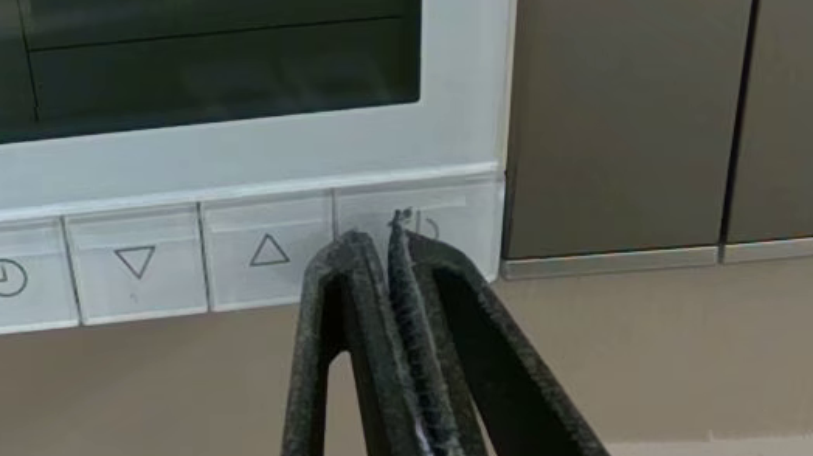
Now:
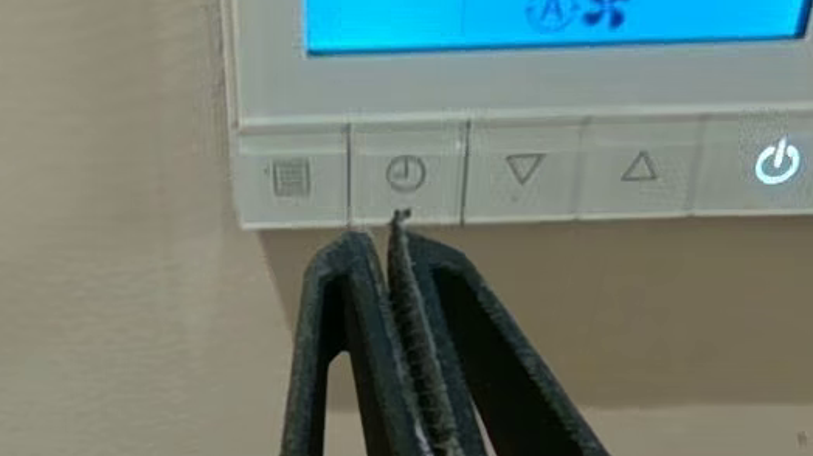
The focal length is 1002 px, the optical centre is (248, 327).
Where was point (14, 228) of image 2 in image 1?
out of view
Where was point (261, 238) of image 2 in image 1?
out of view
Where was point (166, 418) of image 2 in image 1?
out of view
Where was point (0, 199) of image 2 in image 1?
out of view
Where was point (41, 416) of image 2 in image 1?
out of view
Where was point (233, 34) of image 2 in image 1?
out of view
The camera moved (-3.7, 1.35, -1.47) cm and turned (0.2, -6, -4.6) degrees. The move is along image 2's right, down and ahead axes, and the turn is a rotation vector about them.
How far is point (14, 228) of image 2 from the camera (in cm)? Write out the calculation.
In image 1: out of view, so can't triangulate
Depth by eye ≈ 16.2 cm
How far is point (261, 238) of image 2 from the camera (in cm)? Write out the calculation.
In image 1: out of view, so can't triangulate
Depth by eye ≈ 16.0 cm
